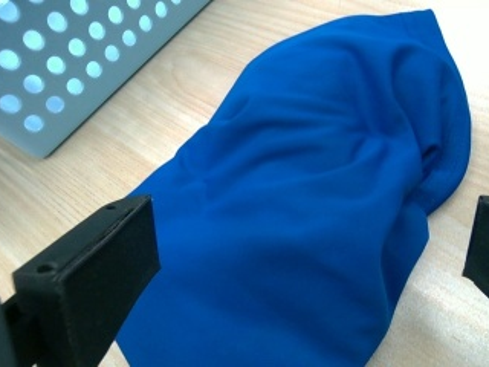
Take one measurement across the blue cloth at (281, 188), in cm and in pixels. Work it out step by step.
Real size ~ 14.6 cm
Opposite edges: (138, 188), (454, 188)
Size in pixels = 454 - 138 = 316 px
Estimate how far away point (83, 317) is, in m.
0.061
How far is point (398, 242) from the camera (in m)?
0.124
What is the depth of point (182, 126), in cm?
19.4
